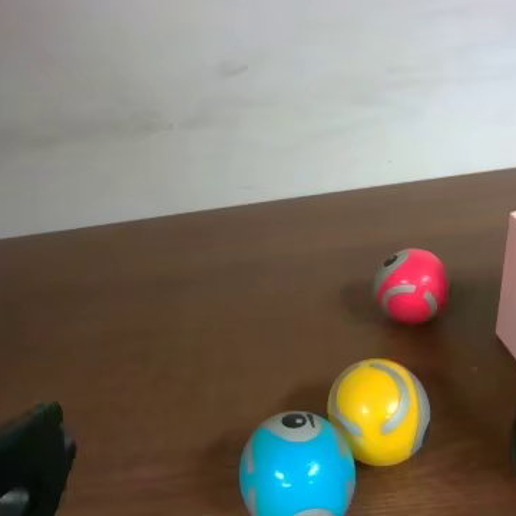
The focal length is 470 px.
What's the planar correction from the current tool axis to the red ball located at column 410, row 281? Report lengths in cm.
Right 8.6 centimetres, then down 9.7 centimetres.
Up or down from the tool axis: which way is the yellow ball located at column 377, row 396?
Down.
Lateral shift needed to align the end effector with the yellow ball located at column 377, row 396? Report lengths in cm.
Right 4.4 centimetres.
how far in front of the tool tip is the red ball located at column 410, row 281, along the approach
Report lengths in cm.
23.5 centimetres.
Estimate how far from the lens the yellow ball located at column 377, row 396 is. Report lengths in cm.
25.0 centimetres.
